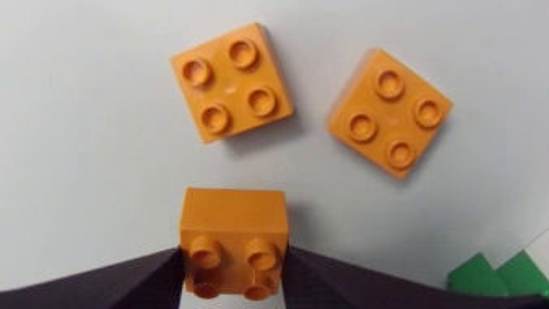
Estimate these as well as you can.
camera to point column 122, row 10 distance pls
approximately 12.8 centimeters
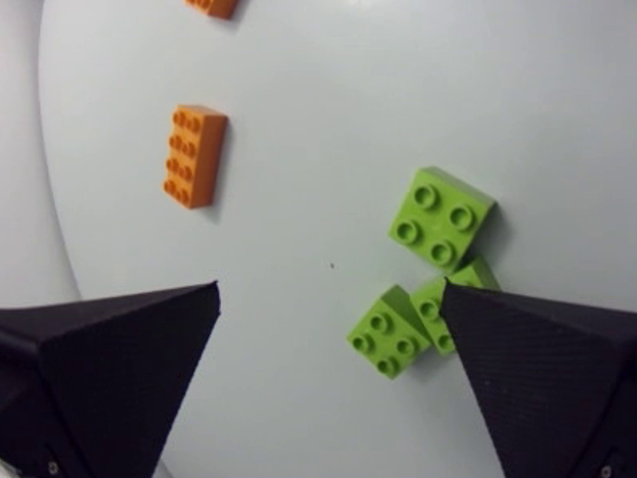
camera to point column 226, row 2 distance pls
approximately 18.6 centimeters
